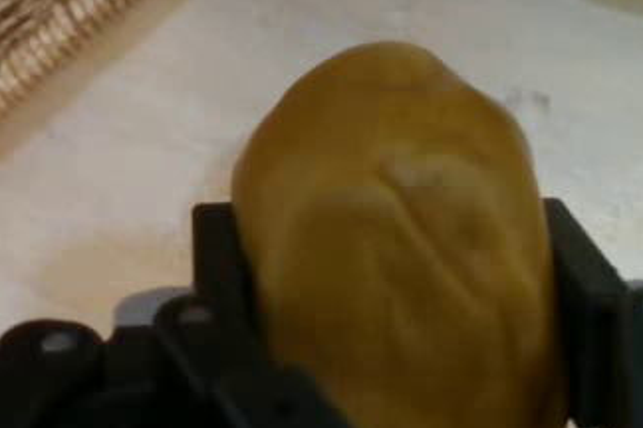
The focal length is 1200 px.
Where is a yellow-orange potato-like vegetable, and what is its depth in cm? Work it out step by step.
Pixel: (384, 187)
Edges: (256, 287), (544, 230)
Size in pixels = √((544 − 256)² + (287 − 230)²) = 294 px
Actual size ≈ 3.8 cm
Distance = focal length × actual size / size in pixels = 1200 × 3.8 / 294 = 15.5 cm
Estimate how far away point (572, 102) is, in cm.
31.7
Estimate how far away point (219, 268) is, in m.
0.160
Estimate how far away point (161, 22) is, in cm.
34.6
